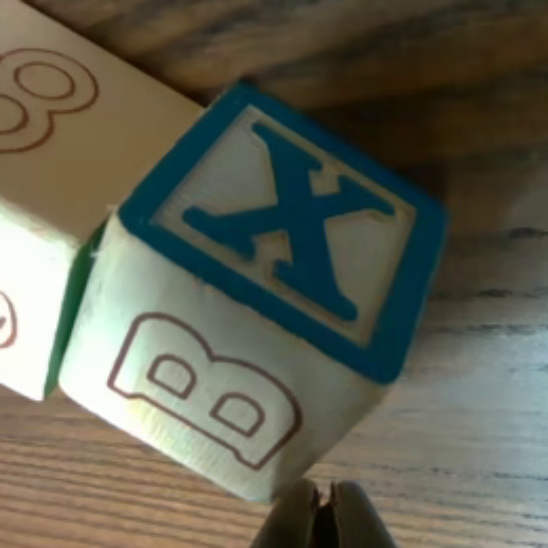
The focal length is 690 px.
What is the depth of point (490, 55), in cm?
7.0
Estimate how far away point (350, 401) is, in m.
0.07
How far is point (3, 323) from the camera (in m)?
0.07
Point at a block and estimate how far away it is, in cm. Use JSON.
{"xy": [268, 256], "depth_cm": 6.8}
